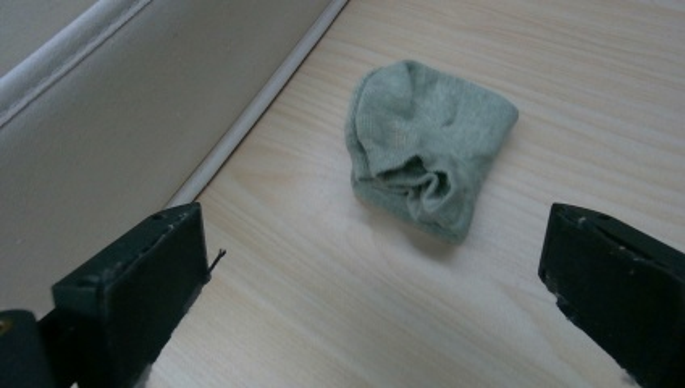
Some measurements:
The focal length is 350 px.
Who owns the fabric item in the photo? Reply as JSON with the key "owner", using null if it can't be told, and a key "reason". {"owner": null, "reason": "The photo doesn't show who it belongs to."}
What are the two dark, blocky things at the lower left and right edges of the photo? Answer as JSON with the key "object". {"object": "gripper fingers"}
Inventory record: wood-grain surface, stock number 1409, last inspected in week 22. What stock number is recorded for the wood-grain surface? The recorded stock number is 1409.
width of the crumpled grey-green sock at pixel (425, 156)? 7.7 centimetres
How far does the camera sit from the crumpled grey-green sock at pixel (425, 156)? 16.1 centimetres
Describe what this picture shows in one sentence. A folded grey-green sock lies on a pale wood-grain surface beside a beige panel, with two black gripper fingers at the edges of the view.
